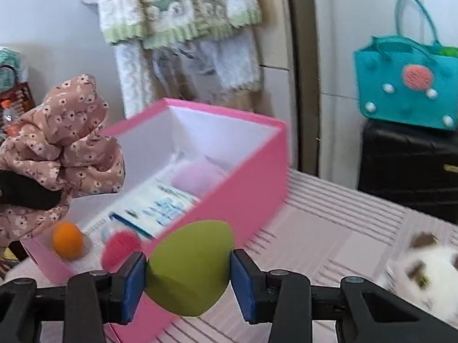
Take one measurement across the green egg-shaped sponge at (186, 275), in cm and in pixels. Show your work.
True span ~ 4.2 cm
Endpoints: (181, 315), (195, 222)
Span in pixels = sqrt((195 - 181)**2 + (315 - 222)**2) = 94 px
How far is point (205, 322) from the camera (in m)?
0.312
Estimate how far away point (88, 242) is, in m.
0.426
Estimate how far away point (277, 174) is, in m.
0.398
